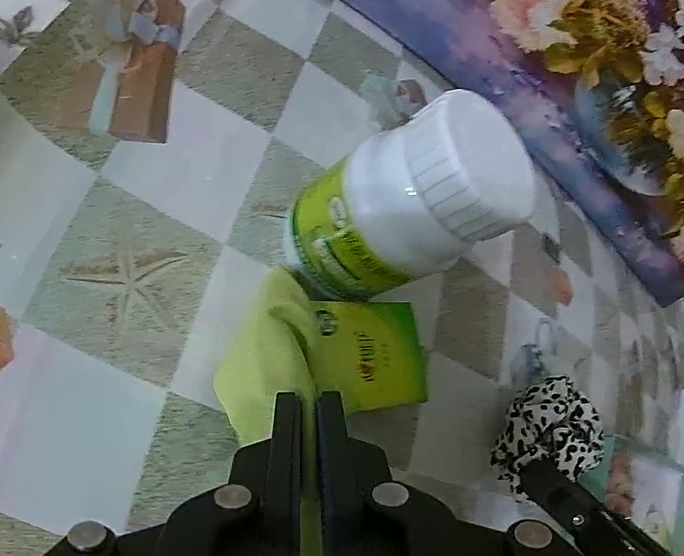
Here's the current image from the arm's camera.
[request] Check whether the distance from the camera to the spot at pixel (128, 59) is below 10 centimeters.
[reply] Nope.
[request] From the camera's point of view, how much farther is the spot at pixel (231, 236) than the spot at pixel (98, 499)? I need it in centimeters. A rough figure will do. Use a full sentence.
[reply] Subtracting the depth of the spot at pixel (98, 499) from that of the spot at pixel (231, 236) gives 6 centimeters.
[request] How long would a straight line from the spot at pixel (190, 253) to the spot at pixel (231, 236) be? I need it in centimeters. A rough figure will do. Use a full sentence.
[reply] The straight-line distance between the spot at pixel (190, 253) and the spot at pixel (231, 236) is 2 centimeters.
